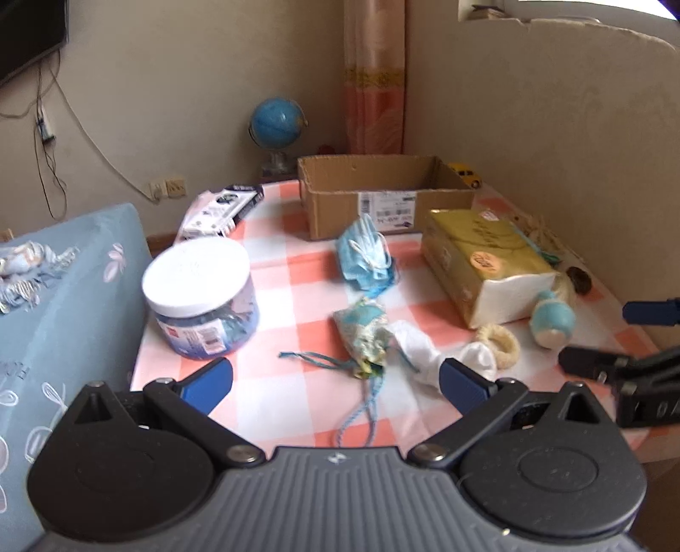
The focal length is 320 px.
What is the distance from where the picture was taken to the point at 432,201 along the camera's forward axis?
1.275 feet

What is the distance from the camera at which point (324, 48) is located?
1.01 meters

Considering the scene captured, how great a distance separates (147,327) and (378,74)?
2.896 ft

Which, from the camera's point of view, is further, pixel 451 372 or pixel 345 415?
pixel 345 415

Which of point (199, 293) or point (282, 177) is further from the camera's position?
point (282, 177)

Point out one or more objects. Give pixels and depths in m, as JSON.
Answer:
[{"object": "counter", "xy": [298, 408], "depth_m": 0.227}]

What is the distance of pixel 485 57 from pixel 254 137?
0.86 meters

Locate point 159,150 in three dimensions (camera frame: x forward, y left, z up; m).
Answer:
(1.112, 0.756, 0.577)

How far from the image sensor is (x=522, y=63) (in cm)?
37.9

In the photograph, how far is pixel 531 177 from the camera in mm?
453

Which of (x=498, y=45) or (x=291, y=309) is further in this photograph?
(x=498, y=45)

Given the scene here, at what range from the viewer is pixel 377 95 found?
815 millimetres

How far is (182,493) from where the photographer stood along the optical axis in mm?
44

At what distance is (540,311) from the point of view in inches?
9.92

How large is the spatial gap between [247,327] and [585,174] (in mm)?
491

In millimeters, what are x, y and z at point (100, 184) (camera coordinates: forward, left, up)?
(1102, 1089, 467)

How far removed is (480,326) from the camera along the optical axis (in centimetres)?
27.9

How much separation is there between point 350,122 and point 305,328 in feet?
2.98
